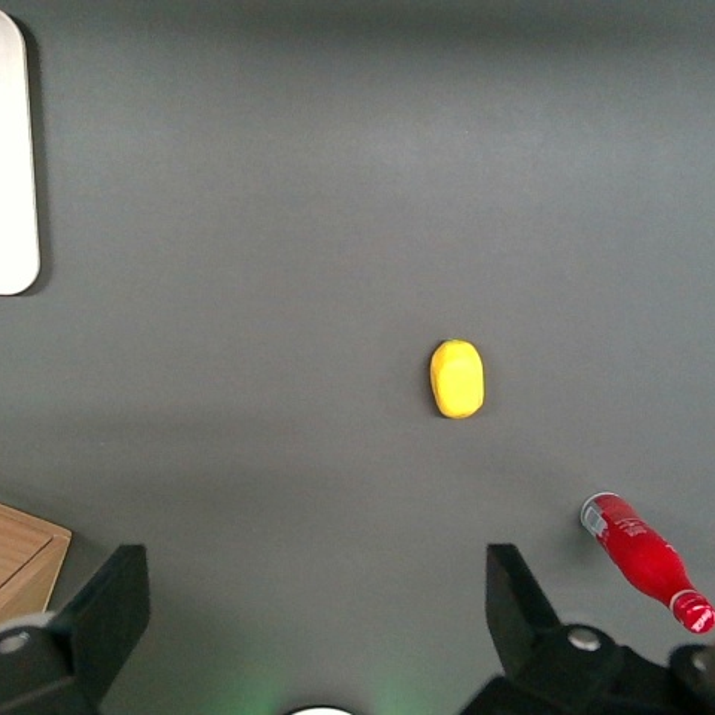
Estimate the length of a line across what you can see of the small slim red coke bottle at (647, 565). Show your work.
Physical span ≈ 5.1 cm
Endpoints: (630, 583), (669, 544)
Apparent span = √((669 − 630)² + (583 − 544)²) = 55 px
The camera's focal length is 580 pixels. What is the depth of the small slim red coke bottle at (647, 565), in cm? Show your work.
Distance = focal length × physical span / apparent span = 580 × 5.1 / 55 = 53.8 cm
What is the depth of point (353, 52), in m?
0.54
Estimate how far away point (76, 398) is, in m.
0.60
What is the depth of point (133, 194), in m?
0.56
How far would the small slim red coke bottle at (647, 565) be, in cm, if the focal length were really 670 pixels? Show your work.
Distance = focal length × physical span / apparent span = 670 × 5.1 / 55 = 62.1 cm
